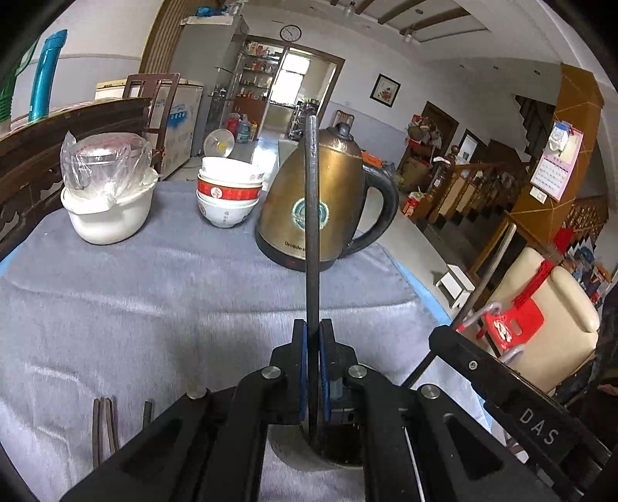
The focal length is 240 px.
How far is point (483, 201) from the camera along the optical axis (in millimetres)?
2613

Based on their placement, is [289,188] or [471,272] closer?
[289,188]

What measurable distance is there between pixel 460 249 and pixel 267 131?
3990 mm

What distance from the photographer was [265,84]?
3287mm

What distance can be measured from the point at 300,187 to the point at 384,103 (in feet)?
15.074

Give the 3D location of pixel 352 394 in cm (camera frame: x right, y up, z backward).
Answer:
(1.4, -4.1, -6.7)

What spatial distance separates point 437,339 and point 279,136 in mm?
4856

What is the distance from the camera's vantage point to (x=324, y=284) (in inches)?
14.76

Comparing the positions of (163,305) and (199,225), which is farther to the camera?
(199,225)

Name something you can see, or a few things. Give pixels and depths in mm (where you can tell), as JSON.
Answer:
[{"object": "round metal holder", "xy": [294, 451]}, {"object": "grey-cloth table", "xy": [154, 294], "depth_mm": 251}, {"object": "dark flat utensil handle", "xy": [311, 215], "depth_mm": 106}]

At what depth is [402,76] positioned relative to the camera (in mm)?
3158

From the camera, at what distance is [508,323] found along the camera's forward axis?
1132 mm

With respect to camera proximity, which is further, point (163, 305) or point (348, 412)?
point (163, 305)

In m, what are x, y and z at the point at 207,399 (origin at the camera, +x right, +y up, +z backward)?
(-0.031, -0.042, -0.060)

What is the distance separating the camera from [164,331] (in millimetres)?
221

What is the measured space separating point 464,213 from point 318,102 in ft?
10.546

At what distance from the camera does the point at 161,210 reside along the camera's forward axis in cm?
38.4

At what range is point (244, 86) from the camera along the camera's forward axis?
3219mm
